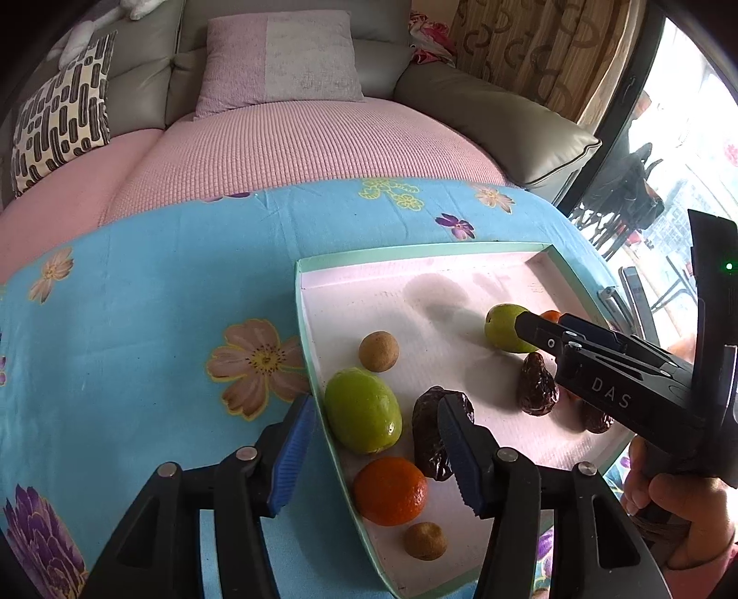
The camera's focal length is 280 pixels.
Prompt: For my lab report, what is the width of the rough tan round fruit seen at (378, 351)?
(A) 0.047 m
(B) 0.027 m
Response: B

